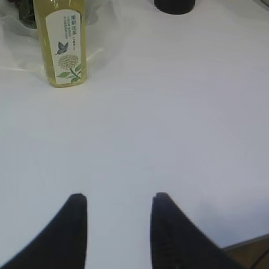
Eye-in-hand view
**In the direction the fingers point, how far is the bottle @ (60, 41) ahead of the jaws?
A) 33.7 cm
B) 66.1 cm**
A

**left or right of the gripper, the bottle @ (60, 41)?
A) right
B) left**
B

